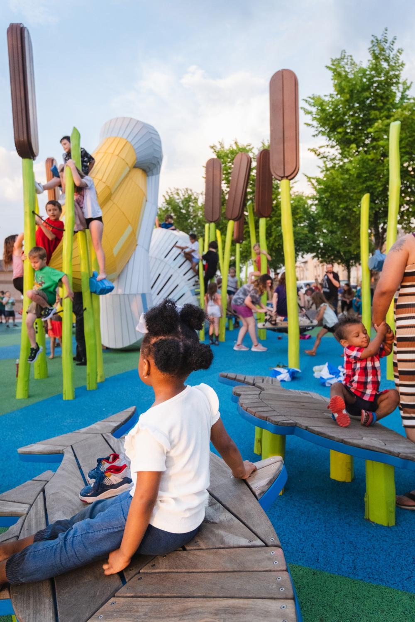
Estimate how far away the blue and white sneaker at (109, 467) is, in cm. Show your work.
Edge pixels: (87, 475), (125, 460)
Real size parallel to the image plane ≈ 18.5 cm
Apparent size = √((125 - 87)² + (475 - 460)²) = 41 px
Focal length ≈ 440 px
Depth = focal length × real size / apparent size = 440 × 18.5 / 41 = 198.5 cm
